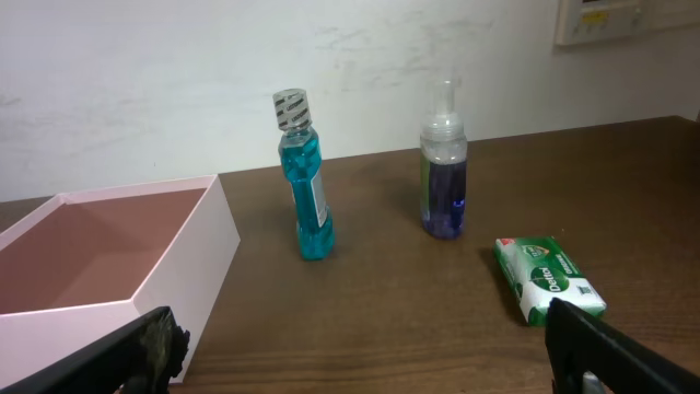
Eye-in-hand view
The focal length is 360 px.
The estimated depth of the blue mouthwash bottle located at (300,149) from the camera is 13 inches.
